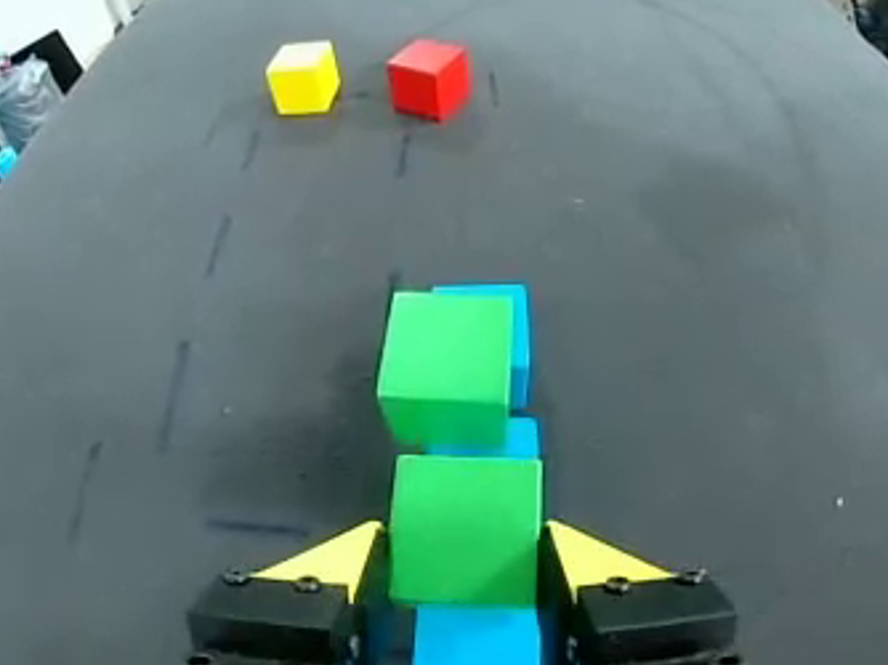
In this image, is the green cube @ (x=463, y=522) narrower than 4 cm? Yes
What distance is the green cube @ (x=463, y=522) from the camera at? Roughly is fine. 0.10 m
